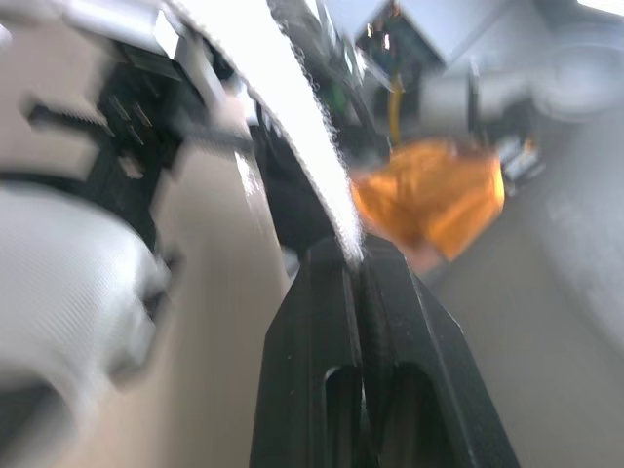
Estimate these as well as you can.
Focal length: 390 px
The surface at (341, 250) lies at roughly 7.7 cm from the camera.
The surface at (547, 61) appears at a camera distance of 30.2 cm.
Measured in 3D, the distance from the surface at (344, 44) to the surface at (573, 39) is 18.2 cm.
